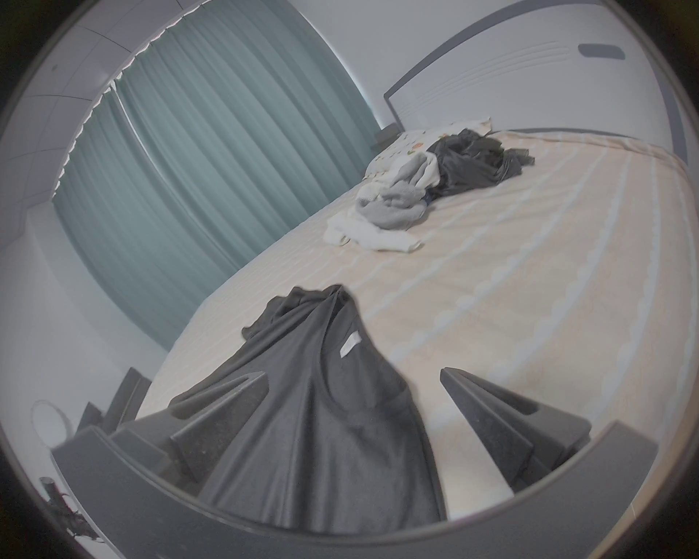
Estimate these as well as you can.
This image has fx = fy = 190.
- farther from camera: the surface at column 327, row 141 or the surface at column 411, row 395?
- the surface at column 327, row 141
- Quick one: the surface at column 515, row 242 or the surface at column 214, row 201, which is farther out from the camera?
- the surface at column 214, row 201
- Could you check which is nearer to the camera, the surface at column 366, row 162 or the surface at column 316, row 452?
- the surface at column 316, row 452
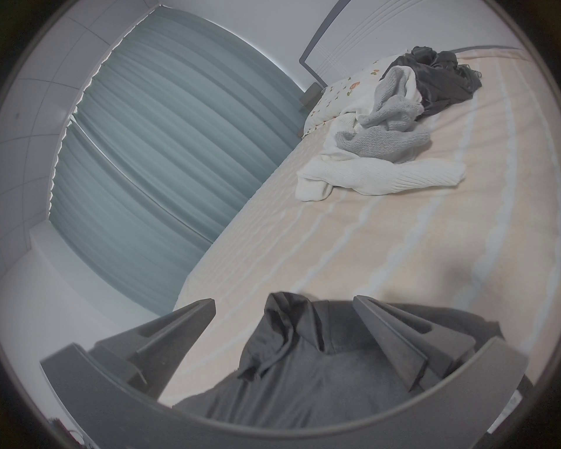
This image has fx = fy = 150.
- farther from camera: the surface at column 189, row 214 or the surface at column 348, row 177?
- the surface at column 189, row 214
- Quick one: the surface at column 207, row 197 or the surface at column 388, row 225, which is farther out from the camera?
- the surface at column 207, row 197
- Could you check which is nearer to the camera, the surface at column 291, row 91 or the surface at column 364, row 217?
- the surface at column 364, row 217
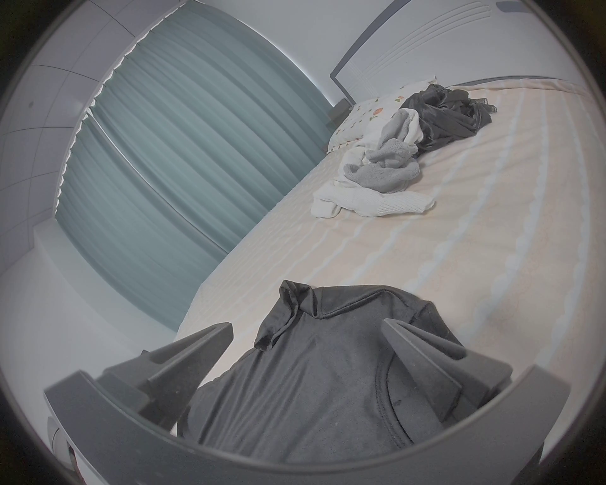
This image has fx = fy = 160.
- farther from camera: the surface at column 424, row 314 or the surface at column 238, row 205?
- the surface at column 238, row 205
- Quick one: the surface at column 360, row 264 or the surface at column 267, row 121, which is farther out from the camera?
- the surface at column 267, row 121
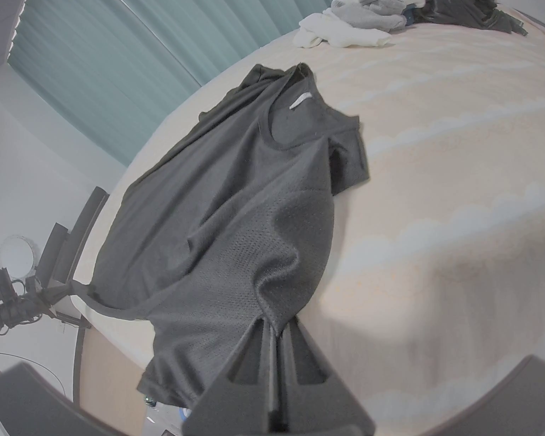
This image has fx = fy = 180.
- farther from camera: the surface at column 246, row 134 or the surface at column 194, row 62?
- the surface at column 194, row 62
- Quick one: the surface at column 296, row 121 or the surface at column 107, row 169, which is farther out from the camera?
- the surface at column 107, row 169
